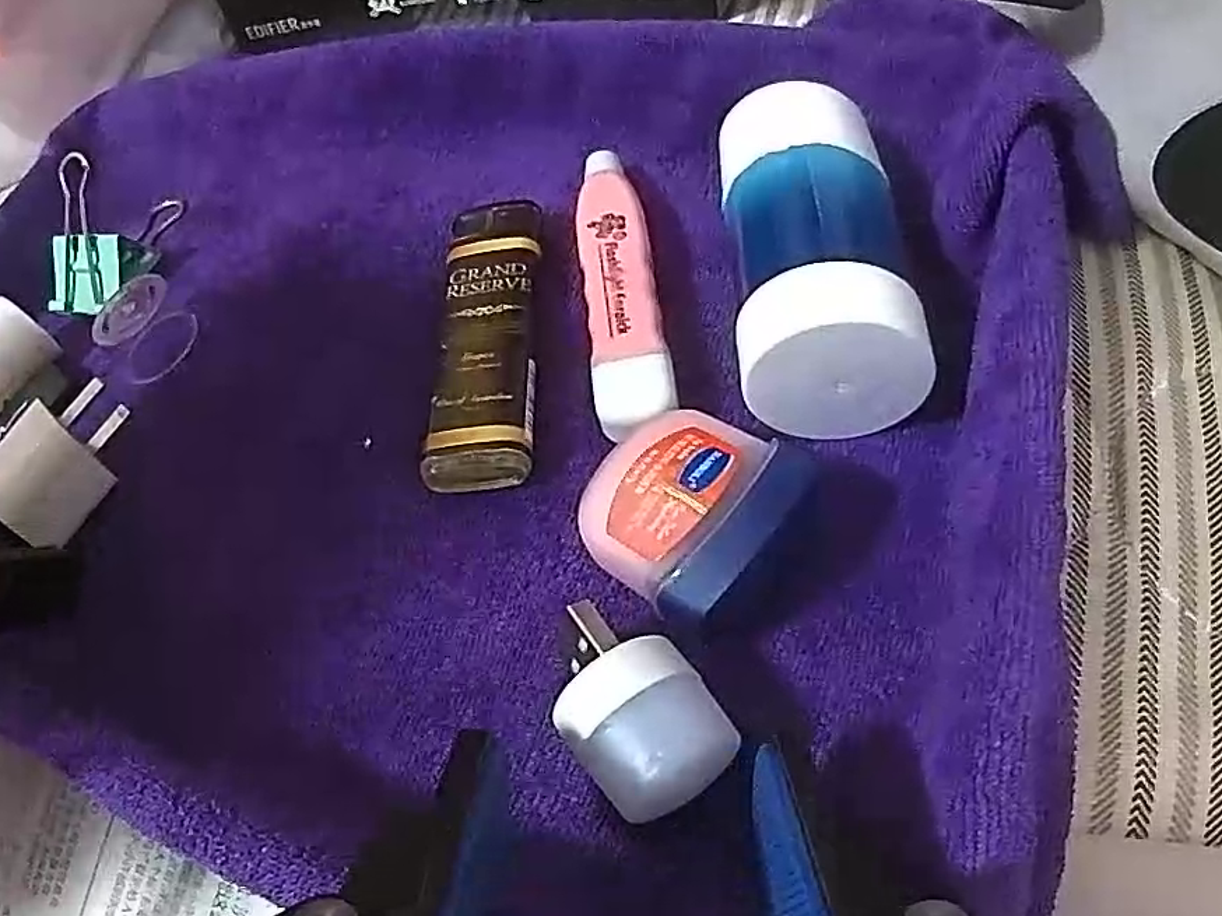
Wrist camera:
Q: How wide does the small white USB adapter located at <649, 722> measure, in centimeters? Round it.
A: 2 centimeters
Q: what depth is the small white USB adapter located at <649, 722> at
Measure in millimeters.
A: 124 millimeters
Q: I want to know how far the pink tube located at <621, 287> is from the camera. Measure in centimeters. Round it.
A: 18 centimeters
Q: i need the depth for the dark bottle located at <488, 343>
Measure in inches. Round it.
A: 7 inches
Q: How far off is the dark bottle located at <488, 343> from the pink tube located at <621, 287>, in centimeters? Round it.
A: 3 centimeters
